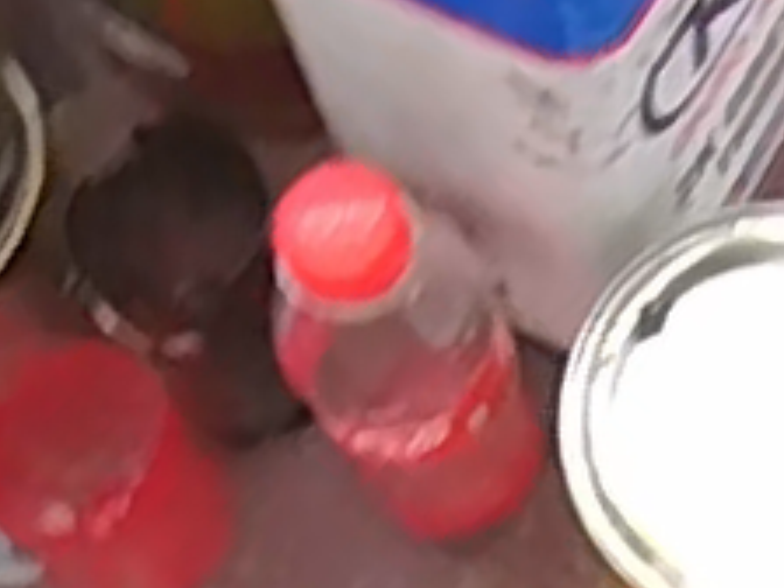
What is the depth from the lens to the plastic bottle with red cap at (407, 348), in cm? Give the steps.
Edges: (288, 186), (514, 512)
Physical size across the line of sight ≈ 10.3 cm
Size in the image = √((514 - 288)² + (512 - 186)²) = 397 px
Focal length ≈ 1970 px
Distance = focal length × physical size / size in the image = 1970 × 10.3 / 397 = 51.1 cm
